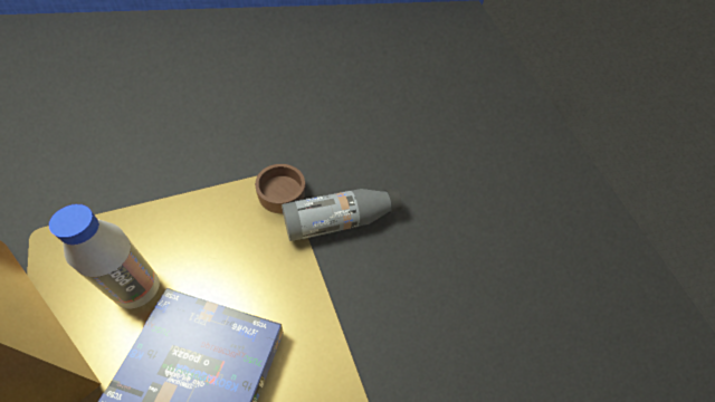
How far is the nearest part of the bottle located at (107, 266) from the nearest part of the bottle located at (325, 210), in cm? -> 14.5
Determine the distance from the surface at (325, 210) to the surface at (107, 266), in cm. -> 21.5
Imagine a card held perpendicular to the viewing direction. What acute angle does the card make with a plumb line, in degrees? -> 55
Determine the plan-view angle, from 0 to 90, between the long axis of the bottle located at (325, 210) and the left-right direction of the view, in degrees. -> 17
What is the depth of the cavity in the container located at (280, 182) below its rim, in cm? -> 2.0
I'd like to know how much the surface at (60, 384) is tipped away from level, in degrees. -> 90
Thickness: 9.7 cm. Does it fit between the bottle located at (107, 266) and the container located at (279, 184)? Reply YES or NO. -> YES
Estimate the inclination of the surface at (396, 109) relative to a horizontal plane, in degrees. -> 0
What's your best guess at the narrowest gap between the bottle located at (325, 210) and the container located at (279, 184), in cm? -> 0.4
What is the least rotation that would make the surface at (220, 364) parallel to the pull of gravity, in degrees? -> 90
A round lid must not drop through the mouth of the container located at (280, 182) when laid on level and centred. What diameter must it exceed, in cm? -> 5.3
